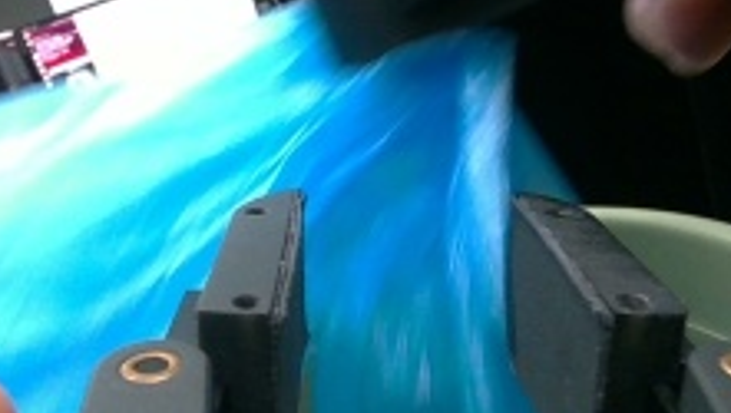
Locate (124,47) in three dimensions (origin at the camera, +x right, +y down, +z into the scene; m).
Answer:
(-0.715, -0.470, 2.103)

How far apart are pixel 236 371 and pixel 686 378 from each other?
0.044 metres

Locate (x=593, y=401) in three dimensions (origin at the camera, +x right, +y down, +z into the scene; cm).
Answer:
(2.4, 2.0, 7.5)

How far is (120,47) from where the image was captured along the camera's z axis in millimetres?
2100

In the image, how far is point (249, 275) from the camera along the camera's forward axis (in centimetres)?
7.8

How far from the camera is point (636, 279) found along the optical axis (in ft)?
0.261

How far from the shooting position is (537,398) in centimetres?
9.1

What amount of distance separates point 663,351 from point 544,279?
1.9 cm

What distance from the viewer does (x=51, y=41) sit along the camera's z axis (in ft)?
6.695

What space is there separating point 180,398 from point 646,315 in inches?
1.80

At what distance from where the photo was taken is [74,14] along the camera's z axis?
2.056 meters

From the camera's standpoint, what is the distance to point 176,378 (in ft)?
0.211

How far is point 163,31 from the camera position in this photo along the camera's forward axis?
214.0cm

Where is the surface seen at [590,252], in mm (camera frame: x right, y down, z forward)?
(27, 6, 86)

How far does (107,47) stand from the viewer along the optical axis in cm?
208.9
